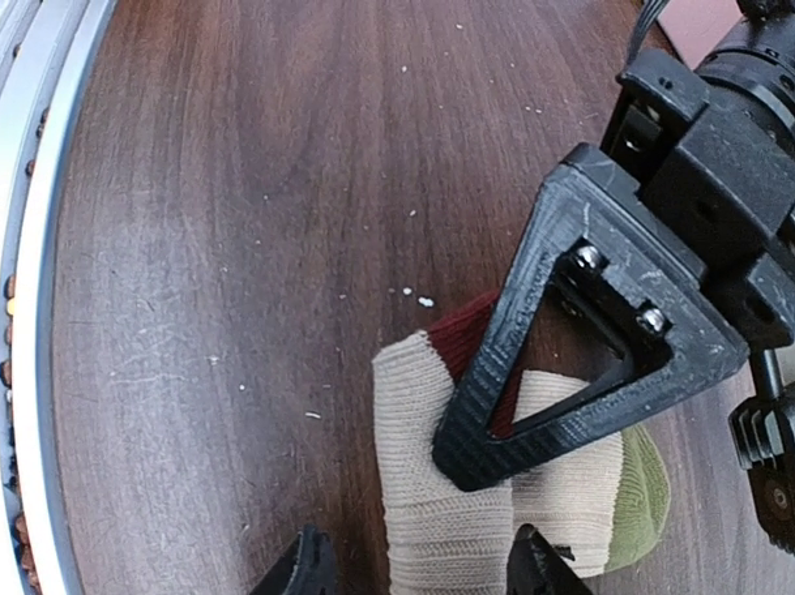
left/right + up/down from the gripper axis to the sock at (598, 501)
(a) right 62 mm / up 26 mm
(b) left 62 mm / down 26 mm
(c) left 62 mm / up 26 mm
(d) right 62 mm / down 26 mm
d
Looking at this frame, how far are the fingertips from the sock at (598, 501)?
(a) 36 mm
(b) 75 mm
b
